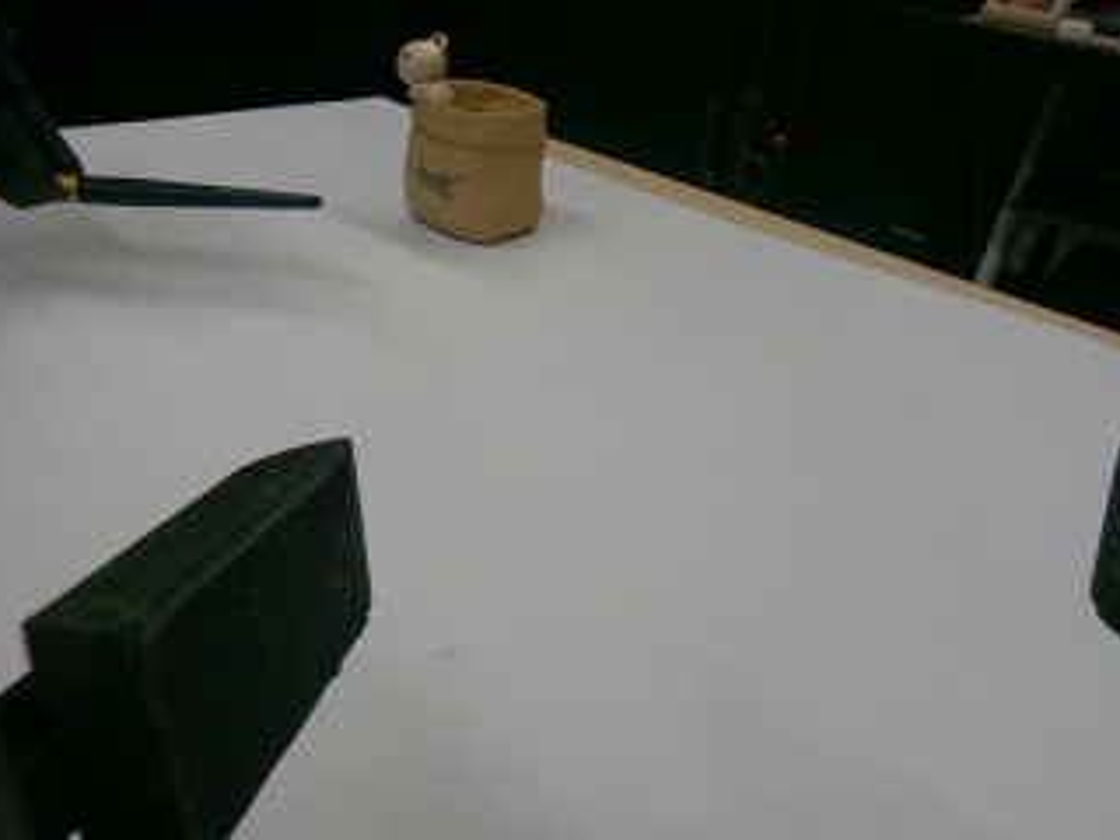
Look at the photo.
Imagine a barrier running down the left edge of the frame. Which would be nearer to it sideways, the makeup brush @ column 166, row 190 or the small tan cup @ column 477, row 141? the makeup brush
In a selfie-style mirrored version of this photo, is the makeup brush @ column 166, row 190 on the right side? yes
